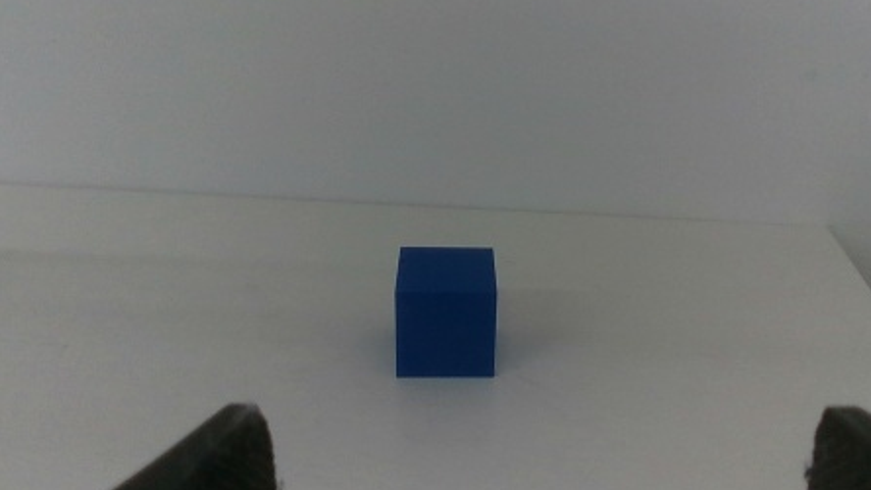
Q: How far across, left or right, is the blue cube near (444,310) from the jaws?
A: Left 33 millimeters
